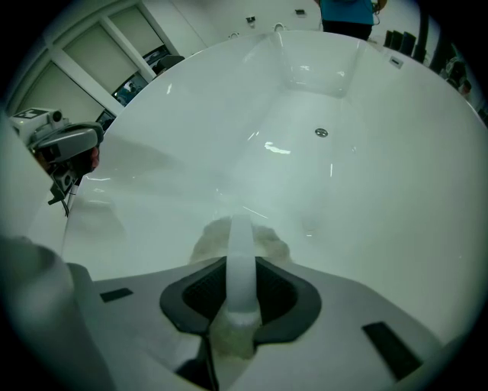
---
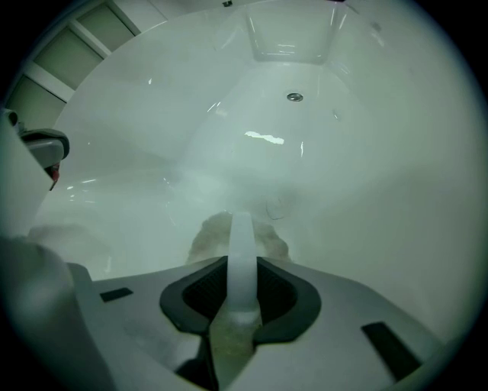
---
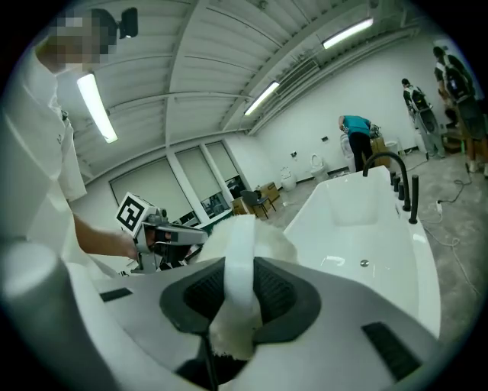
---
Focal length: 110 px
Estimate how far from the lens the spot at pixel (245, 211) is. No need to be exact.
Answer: about 257 centimeters
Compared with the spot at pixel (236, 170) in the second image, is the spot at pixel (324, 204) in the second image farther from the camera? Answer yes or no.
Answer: no
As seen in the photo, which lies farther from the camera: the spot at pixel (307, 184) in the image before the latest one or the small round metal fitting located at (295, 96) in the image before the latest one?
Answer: the small round metal fitting located at (295, 96) in the image before the latest one
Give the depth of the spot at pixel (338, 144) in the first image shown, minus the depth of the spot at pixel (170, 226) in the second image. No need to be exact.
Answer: 9 centimeters
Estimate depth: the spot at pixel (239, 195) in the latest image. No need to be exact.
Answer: about 348 centimeters
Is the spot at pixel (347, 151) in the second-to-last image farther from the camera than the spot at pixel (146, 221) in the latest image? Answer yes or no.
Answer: yes
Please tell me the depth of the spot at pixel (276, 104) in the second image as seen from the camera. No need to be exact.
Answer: about 36 centimeters
